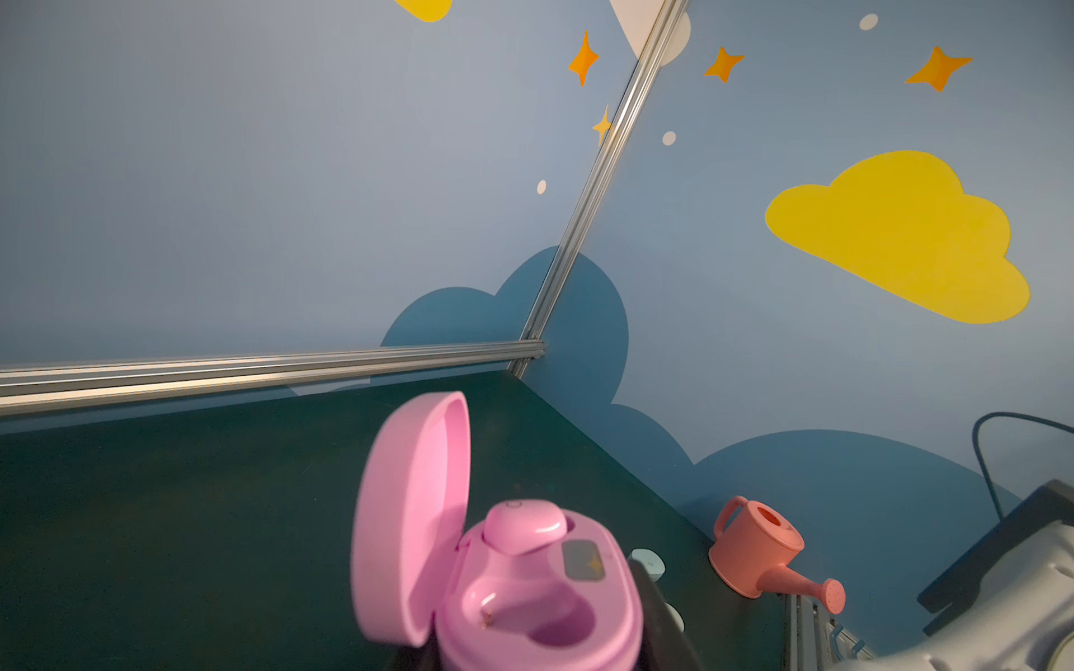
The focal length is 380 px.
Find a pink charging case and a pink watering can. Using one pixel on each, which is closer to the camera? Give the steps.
Pink charging case: pixel (479, 602), depth ≈ 7.5 cm
Pink watering can: pixel (755, 548), depth ≈ 58.3 cm
Comparison: 7.5 < 58.3
Answer: pink charging case
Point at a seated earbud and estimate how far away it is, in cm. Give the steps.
Pixel: (535, 529)
Edges: (483, 537), (562, 511)
Span in the image = √((562 − 483)² + (537 − 511)²) = 83 px
True span ≈ 2.0 cm
Distance from the camera = focal length × true span ÷ span in the image = 380 × 2.0 ÷ 83 = 9.2 cm
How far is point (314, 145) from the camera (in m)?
0.41
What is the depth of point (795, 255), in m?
0.63
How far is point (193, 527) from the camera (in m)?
0.35
